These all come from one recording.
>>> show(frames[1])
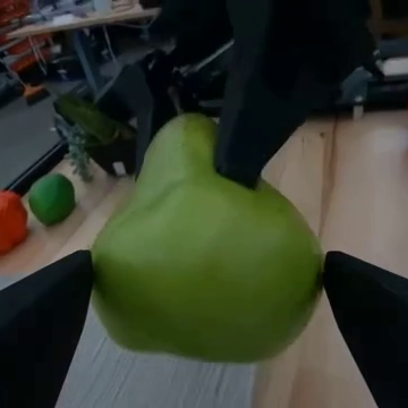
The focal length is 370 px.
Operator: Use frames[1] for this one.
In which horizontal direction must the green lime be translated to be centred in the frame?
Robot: right
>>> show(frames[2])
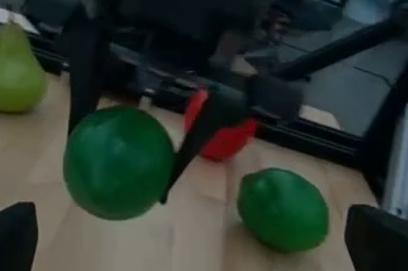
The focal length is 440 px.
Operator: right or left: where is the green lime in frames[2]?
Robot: right
